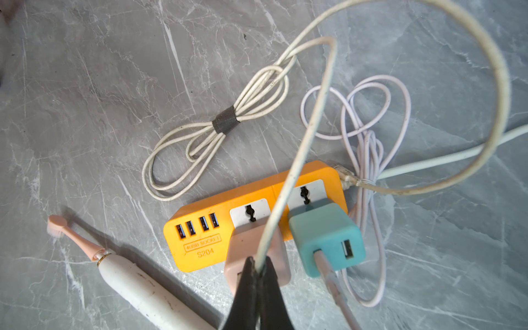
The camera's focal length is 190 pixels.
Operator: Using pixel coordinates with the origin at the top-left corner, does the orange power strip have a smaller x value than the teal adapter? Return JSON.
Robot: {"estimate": "yes"}
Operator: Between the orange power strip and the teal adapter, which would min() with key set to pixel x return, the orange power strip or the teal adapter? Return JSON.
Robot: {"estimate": "the orange power strip"}
